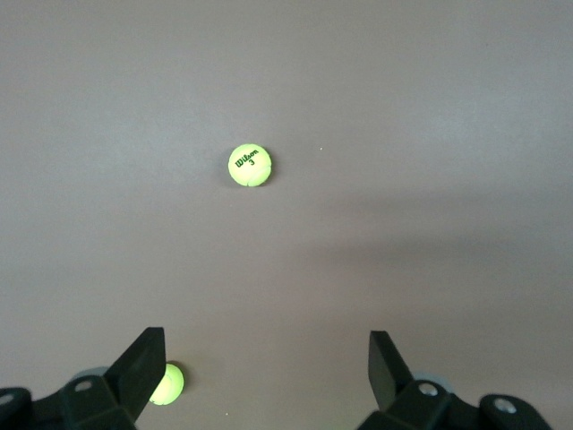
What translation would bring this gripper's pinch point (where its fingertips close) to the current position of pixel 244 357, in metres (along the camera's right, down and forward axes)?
(-0.073, 0.198, 0.484)

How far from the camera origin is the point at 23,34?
0.560m

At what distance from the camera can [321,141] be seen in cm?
59.2

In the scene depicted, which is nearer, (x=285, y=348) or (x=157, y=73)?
(x=157, y=73)

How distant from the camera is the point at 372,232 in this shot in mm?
617

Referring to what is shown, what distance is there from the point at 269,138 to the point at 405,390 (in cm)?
52.3

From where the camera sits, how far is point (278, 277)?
0.626m

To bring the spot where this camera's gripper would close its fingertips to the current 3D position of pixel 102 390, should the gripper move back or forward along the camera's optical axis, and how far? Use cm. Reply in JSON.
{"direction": "back", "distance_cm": 6.0}

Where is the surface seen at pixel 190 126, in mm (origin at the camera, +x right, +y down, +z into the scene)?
(-167, -156, 585)

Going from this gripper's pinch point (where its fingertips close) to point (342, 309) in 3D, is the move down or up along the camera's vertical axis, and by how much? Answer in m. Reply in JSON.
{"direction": "down", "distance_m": 0.104}

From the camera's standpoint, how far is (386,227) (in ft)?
2.019

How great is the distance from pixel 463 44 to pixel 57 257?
0.791 metres

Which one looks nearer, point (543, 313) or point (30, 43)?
point (30, 43)

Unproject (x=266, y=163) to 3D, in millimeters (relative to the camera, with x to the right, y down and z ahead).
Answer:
(-36, -87, 547)

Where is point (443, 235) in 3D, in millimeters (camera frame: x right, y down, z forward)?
(276, 29, 619)

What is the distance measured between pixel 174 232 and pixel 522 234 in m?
0.624

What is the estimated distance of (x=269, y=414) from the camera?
668mm

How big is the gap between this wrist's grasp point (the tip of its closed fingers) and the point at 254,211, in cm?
45.3

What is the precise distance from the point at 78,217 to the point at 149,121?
8.35 inches

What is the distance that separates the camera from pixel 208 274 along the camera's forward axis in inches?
24.56

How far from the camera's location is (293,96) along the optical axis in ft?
1.904

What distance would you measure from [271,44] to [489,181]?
442 millimetres

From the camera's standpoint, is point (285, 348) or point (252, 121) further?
point (285, 348)

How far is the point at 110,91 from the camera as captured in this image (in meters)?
0.575

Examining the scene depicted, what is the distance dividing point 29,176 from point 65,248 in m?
0.138
